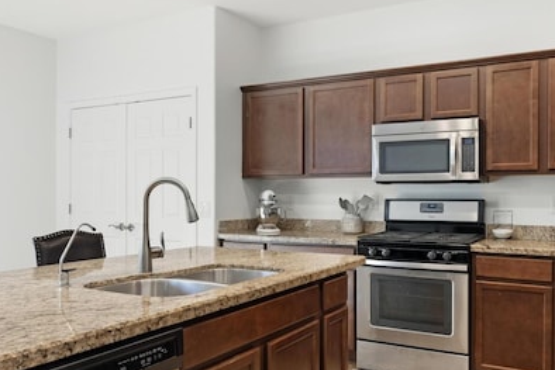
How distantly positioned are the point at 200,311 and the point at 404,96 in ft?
8.86

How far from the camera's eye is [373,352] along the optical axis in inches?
137

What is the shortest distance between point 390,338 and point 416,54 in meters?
2.20

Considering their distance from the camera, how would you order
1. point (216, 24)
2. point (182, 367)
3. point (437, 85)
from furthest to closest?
point (216, 24) → point (437, 85) → point (182, 367)

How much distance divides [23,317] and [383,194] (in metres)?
3.18

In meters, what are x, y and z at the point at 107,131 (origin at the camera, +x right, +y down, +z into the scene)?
(-1.56, -0.49, 4.87)

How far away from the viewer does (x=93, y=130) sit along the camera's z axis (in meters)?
4.97

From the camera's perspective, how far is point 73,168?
5.10 metres

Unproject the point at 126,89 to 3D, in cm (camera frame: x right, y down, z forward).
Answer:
(-135, -86, 476)

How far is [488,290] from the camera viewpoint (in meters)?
3.14

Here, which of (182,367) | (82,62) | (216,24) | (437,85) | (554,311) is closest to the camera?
(182,367)

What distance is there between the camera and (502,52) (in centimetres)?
372

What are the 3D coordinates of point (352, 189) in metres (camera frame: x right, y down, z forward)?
(0.64, 0.04, 4.30)

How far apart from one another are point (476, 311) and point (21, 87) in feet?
14.3

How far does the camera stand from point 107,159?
4.87 metres

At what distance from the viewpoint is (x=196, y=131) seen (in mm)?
4303

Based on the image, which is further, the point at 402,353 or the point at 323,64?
the point at 323,64

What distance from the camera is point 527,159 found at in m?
3.29

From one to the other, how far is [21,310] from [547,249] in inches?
109

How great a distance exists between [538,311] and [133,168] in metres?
3.45

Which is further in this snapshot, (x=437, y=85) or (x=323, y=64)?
(x=323, y=64)

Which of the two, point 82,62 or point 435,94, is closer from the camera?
point 435,94

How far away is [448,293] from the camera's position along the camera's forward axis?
3213 mm
